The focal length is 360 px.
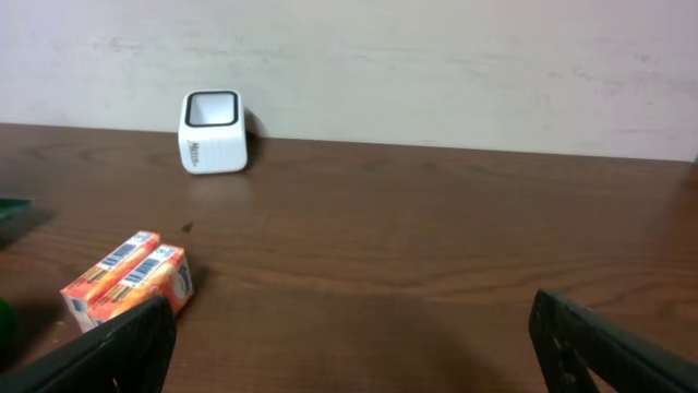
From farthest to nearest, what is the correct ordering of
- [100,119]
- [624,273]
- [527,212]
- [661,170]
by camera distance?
[100,119] → [661,170] → [527,212] → [624,273]

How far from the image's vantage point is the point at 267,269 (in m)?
0.344

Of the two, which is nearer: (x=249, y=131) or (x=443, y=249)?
(x=443, y=249)

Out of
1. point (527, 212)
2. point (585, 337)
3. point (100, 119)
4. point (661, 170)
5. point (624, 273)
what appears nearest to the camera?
point (585, 337)

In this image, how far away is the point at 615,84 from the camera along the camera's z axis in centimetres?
54.5

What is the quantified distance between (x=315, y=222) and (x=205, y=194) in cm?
15.5

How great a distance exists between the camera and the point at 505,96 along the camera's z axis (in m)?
0.566

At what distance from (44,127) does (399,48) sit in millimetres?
646

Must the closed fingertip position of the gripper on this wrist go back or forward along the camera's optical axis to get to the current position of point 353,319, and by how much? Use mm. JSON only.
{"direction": "forward", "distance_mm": 202}

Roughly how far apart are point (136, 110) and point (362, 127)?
0.398m

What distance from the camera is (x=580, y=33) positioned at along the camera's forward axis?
514 mm

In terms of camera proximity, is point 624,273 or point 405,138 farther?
point 405,138

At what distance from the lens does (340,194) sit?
0.469 m

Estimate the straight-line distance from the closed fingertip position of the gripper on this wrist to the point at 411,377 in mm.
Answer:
192

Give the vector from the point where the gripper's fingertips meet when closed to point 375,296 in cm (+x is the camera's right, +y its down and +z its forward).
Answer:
(2.7, 5.6, 22.4)

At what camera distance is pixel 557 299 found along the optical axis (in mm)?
85

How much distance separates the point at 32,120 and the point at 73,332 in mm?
567

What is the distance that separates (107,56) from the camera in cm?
57.4

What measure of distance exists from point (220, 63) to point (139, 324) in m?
0.567

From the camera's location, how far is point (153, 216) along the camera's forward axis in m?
0.410

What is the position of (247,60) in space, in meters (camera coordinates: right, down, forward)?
(-0.158, -0.215, 0.564)

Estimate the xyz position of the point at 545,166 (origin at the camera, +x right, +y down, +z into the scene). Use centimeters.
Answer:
(32.0, -4.6, 56.3)

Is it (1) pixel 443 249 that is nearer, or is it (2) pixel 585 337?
(2) pixel 585 337

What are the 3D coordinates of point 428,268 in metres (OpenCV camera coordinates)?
(0.082, 0.073, 0.353)

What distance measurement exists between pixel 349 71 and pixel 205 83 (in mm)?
241

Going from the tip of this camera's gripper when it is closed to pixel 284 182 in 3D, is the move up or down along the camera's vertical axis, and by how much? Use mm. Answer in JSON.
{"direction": "up", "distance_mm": 52}

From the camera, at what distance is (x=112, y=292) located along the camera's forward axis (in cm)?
24.6
